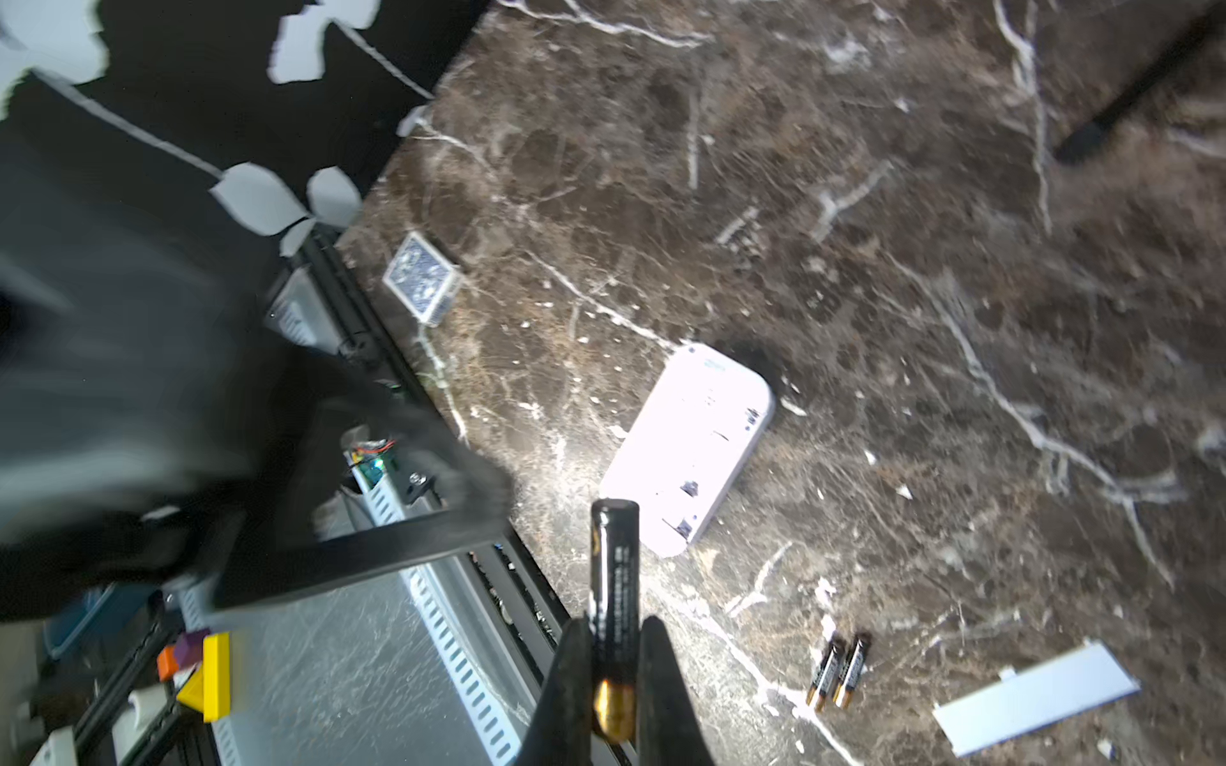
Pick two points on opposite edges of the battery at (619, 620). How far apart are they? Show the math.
Physical size ≈ 1.0 cm
Edge pixels: (589, 620), (640, 620)
Size in the image = 640 − 589 = 51 px
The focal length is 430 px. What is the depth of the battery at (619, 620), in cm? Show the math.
Distance from the camera = focal length × physical size ÷ size in the image = 430 × 1.0 ÷ 51 = 8.4 cm
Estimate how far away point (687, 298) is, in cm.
36.6
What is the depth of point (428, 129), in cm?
53.1
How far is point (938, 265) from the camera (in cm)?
29.4
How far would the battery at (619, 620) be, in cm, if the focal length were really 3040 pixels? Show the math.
Distance from the camera = focal length × physical size ÷ size in the image = 3040 × 1.0 ÷ 51 = 59.6 cm
